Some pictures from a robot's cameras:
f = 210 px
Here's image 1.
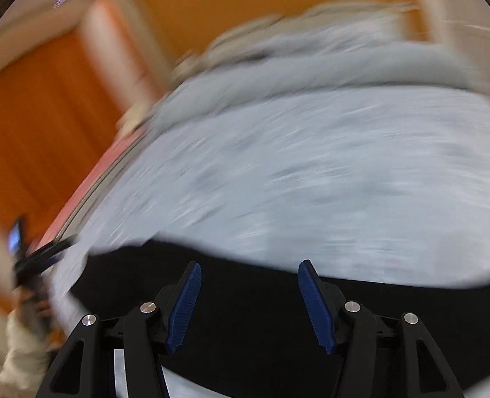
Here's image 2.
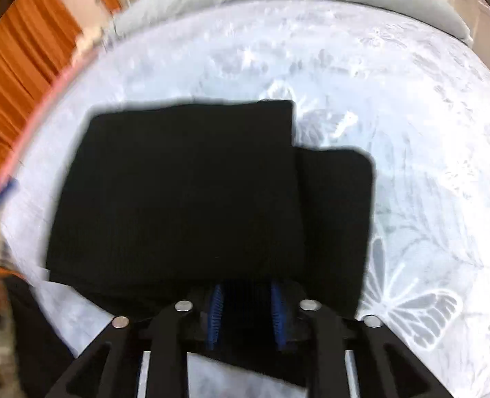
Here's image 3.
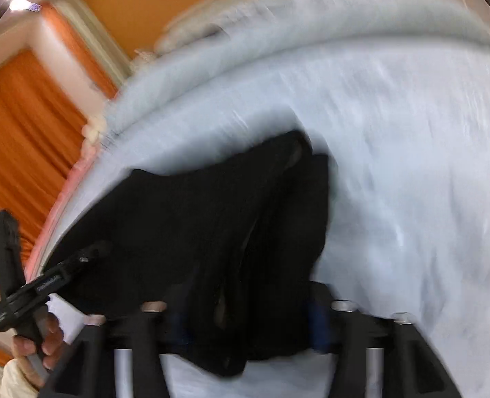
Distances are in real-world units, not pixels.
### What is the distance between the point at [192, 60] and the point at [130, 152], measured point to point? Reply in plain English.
The direct distance between the point at [192, 60] and the point at [130, 152] works out to 40 cm.

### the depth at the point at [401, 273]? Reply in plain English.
From the viewpoint of this photo, the point at [401, 273] is 10 cm away.

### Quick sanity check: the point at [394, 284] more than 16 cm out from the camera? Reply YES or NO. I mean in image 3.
NO.

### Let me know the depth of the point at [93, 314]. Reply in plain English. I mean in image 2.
By my estimate, the point at [93, 314] is 17 cm from the camera.

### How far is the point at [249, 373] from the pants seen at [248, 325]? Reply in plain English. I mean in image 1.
The segment joining the point at [249, 373] and the pants seen at [248, 325] has a length of 6 cm.

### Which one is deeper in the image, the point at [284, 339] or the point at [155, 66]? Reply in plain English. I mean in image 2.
Between the point at [155, 66] and the point at [284, 339], the greater distance from the camera belongs to the point at [155, 66].

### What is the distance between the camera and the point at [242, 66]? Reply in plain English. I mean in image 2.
From the lens, the point at [242, 66] is about 29 cm away.

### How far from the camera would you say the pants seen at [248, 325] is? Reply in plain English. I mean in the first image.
The z-distance from the camera to the pants seen at [248, 325] is 22 cm.

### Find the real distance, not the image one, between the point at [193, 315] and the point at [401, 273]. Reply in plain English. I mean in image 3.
Taking depth into account, the point at [193, 315] and the point at [401, 273] are 12 cm apart.

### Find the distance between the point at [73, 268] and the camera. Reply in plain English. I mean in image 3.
In camera coordinates, the point at [73, 268] has a depth of 16 cm.

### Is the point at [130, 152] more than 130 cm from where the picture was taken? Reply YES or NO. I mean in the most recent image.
NO.

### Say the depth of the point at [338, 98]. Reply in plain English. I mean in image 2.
The point at [338, 98] sits 22 cm from the camera.

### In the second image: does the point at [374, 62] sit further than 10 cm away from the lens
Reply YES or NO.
YES.

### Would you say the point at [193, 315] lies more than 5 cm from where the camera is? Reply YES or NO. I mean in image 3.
YES.

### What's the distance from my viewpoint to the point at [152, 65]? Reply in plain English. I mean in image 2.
The image puts the point at [152, 65] at a depth of 40 cm.

